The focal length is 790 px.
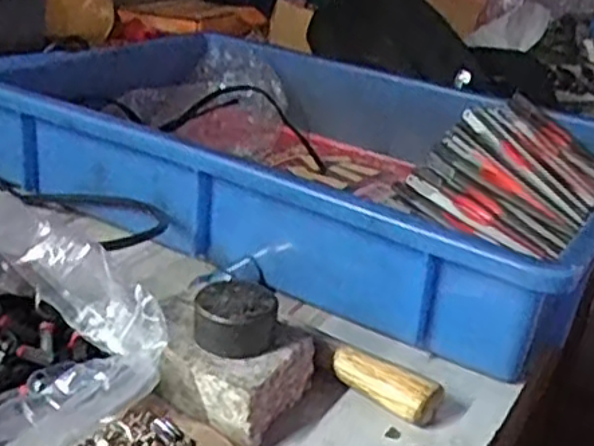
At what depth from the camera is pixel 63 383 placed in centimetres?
32.9

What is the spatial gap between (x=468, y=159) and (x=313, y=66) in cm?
25.3

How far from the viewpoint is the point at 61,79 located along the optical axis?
61.1cm

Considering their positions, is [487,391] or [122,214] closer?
[487,391]

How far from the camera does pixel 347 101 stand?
0.69 m

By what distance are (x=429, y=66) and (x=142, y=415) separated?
568 mm

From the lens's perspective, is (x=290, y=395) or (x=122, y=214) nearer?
(x=290, y=395)

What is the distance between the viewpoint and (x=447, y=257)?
15.15 inches

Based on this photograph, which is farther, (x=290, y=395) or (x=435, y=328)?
(x=435, y=328)

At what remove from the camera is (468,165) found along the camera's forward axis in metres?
0.50

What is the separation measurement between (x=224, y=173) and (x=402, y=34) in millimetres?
420

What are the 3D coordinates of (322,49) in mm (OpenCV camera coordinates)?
(28, -192, 880)

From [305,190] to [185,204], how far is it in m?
0.09

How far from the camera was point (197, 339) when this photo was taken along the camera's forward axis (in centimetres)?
36.5

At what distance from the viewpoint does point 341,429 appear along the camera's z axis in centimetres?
36.8

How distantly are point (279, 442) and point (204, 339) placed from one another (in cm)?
5.7

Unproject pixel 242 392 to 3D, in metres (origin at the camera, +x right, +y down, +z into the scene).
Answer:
(-0.023, 0.072, 0.337)

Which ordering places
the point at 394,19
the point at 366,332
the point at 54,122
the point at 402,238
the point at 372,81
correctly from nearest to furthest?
the point at 402,238 → the point at 366,332 → the point at 54,122 → the point at 372,81 → the point at 394,19

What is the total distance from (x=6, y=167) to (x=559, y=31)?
37.86 inches

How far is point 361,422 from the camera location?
374 mm

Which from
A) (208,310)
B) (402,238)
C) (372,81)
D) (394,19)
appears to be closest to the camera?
(208,310)

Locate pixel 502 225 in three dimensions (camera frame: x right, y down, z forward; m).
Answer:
(0.123, 0.001, 0.476)

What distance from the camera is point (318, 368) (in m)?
0.39
